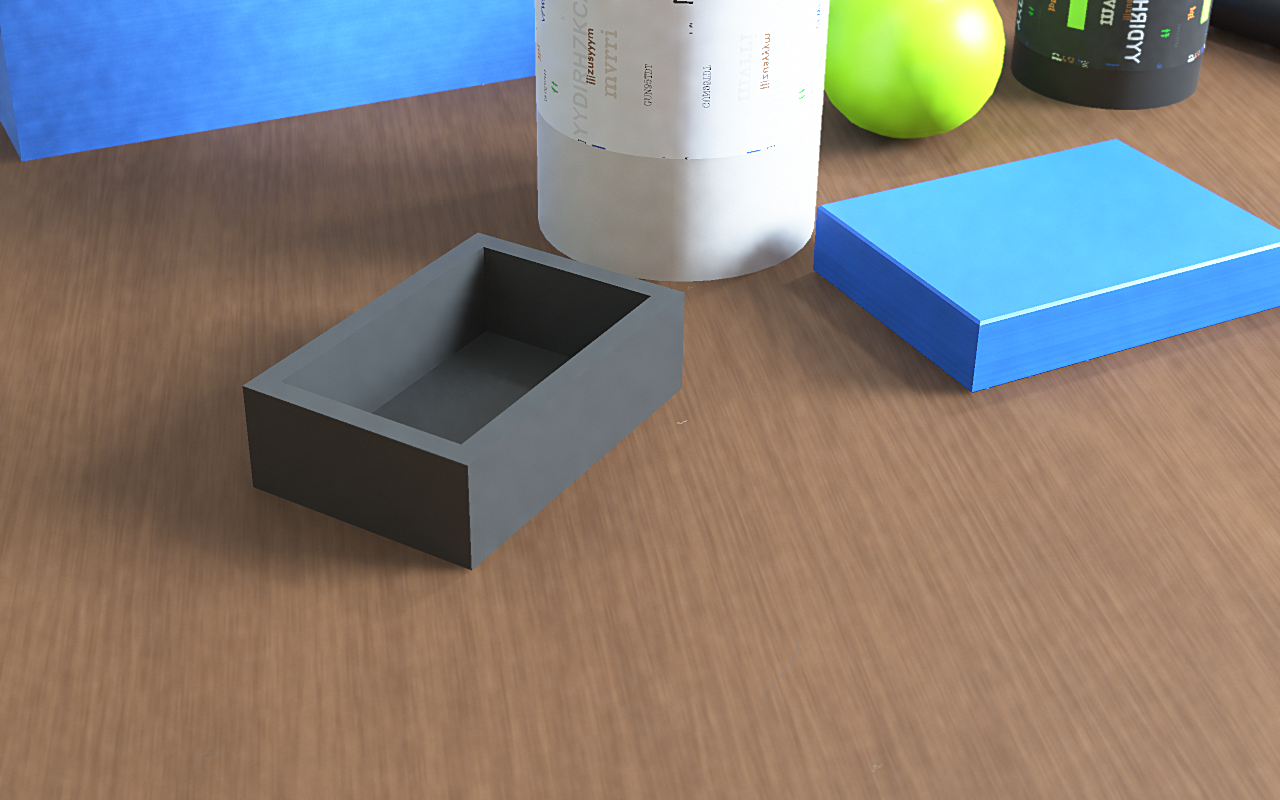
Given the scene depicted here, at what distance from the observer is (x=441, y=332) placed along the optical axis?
53.6cm

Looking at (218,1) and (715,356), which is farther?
(218,1)

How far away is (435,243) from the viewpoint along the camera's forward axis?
2.000ft

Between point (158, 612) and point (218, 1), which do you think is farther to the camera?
point (218, 1)

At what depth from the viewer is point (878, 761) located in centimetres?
40.8

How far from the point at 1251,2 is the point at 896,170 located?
190 millimetres

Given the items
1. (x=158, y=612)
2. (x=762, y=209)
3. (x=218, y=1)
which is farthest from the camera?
(x=218, y=1)

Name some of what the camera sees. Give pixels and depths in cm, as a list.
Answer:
- tray [454, 385]: 53.0 cm

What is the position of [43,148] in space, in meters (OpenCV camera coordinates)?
(-0.200, -0.084, 0.659)

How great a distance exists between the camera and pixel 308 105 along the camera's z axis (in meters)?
0.694

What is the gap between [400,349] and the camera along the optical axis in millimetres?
521

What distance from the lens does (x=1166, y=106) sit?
0.712m

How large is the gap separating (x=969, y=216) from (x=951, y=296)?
52mm

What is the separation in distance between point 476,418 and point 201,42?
22.3 cm

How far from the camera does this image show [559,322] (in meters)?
0.540

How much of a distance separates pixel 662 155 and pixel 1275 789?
0.841ft

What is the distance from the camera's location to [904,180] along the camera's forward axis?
0.654 m

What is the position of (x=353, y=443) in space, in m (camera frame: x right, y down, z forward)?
(-0.068, 0.010, 0.465)
